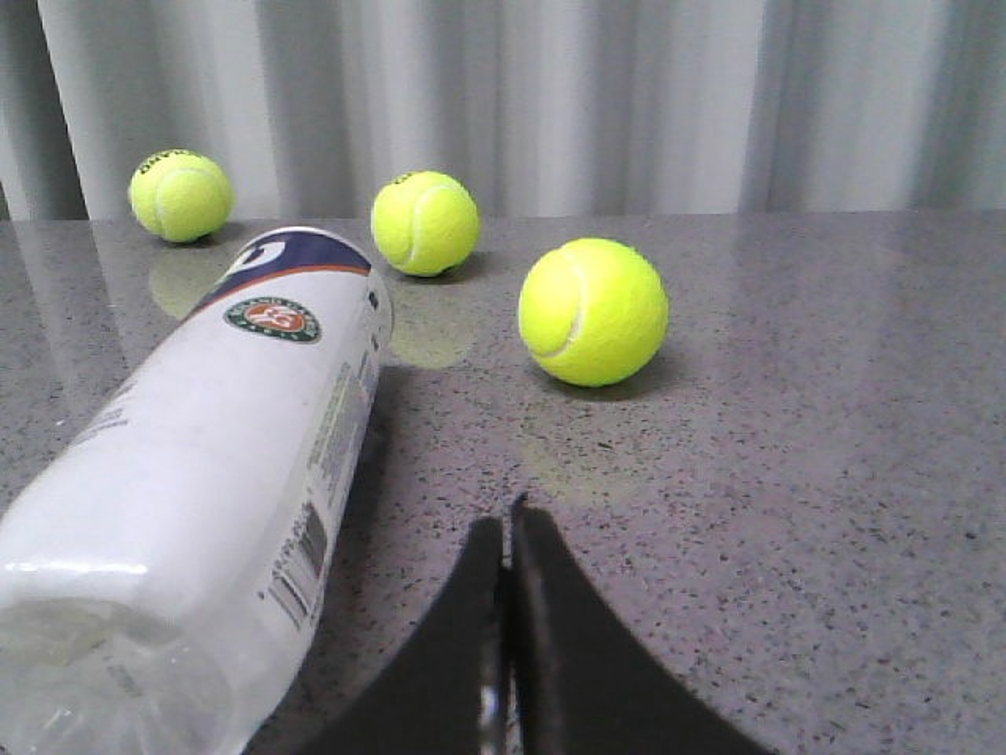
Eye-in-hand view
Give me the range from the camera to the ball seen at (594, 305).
31.5 cm
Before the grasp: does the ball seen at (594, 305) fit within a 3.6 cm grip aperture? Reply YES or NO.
NO
